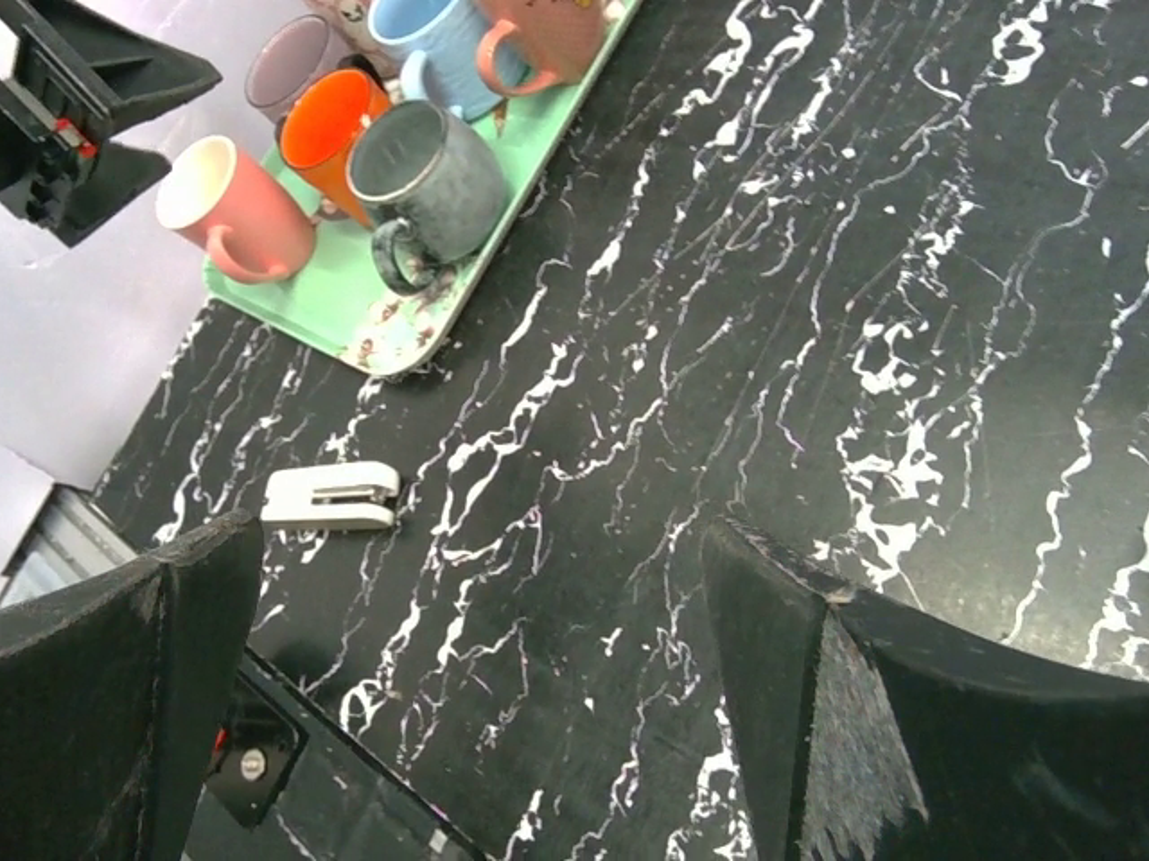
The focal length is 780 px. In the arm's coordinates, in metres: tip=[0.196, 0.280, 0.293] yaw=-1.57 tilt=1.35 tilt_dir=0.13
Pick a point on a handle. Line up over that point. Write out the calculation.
Handle: at (392, 234)
Spot straight below the gripper: (790, 687)
Offset right in the picture ~ -0.185 m
Offset up in the picture ~ 0.284 m
Picture right, in the arm's axes = (cos(yaw), sin(yaw)) = (cos(-1.57), sin(-1.57)) = (0.001, -1.000)
Picture up, in the arm's axes = (-sin(yaw), cos(yaw)) = (1.000, 0.001)
Move = offset right * picture right + offset up * picture up = -0.185 * (0.001, -1.000) + 0.284 * (1.000, 0.001) = (0.284, 0.185) m
Target = tip + move = (0.196, 0.280) + (0.284, 0.185) = (0.480, 0.465) m
Distance to move = sqrt(0.284**2 + 0.185**2) = 0.339 m
Lined up before moving (within 0.02 m)? 0.339 >= 0.02, so no
